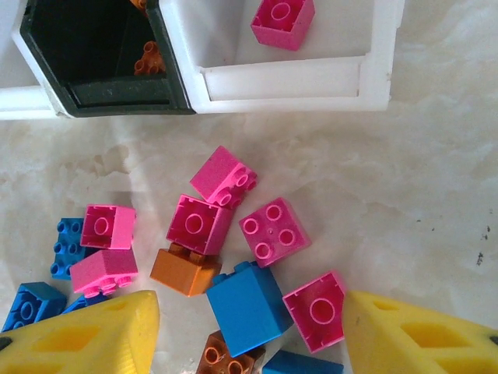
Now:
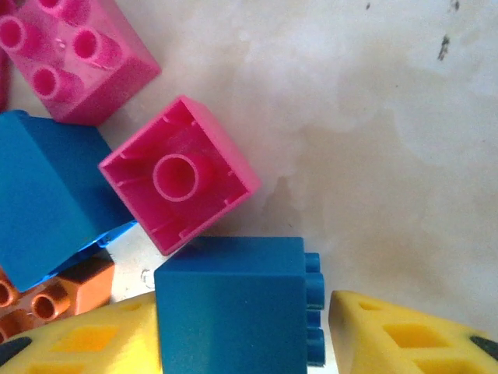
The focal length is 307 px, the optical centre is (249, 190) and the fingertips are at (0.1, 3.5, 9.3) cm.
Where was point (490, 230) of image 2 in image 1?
out of view
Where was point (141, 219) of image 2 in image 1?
[300, 330]
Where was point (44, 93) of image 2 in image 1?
[261, 255]
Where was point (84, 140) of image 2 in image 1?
[268, 277]
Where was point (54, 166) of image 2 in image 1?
[264, 294]
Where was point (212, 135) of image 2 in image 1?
[344, 293]
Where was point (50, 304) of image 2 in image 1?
[239, 367]
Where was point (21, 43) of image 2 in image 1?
[254, 231]
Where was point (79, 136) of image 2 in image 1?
[267, 274]
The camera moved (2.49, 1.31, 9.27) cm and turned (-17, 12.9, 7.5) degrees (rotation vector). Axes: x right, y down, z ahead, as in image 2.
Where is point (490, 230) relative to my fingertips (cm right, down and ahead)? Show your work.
In image 1: out of view, so can't triangulate
Depth by eye ~ 9.3 cm
Right of the camera = (x - centre x) * depth / focal length = (490 - 249) * 9.3 / 307 = 7.3 cm
Down from the camera = (y - centre y) * depth / focal length = (230 - 190) * 9.3 / 307 = 1.2 cm
From the fingertips = (right, down, depth) - fingertips = (7.3, 1.2, 9.3) - (0.1, 3.5, 9.3) = (7.2, -2.3, 0.0) cm
Would the fingertips close on that exact spot? no
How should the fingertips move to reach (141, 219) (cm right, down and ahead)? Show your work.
In image 1: (300, 330)
Lens distortion: small
With the camera's turn undone = (300, 330) rotated by (17, -12.9, -7.5) degrees = (239, 227)
Shift in x = 239 - 141 = 98 px
Pixels from centre = 239 - 249 = -10 px
Depth = (focal length * move right - pixels from centre * move ahead) / shift = (307 * 2.49 - (-10) * 9.27) / 98 = (764.43 - (-92.7)) / 98 = 857.13 / 98 = 8.7 cm
Right of the camera = (x - centre x) * depth / focal length = (141 - 249) * 8.7 / 307 = -3.1 cm
Down from the camera = (y - centre y) * depth / focal length = (219 - 190) * 8.7 / 307 = 0.8 cm
From the fingertips = (right, down, depth) - fingertips = (-3.1, 0.8, 8.7) - (0.1, 3.5, 9.3) = (-3.2, -2.7, -0.6) cm
Would the fingertips close on that exact spot? no
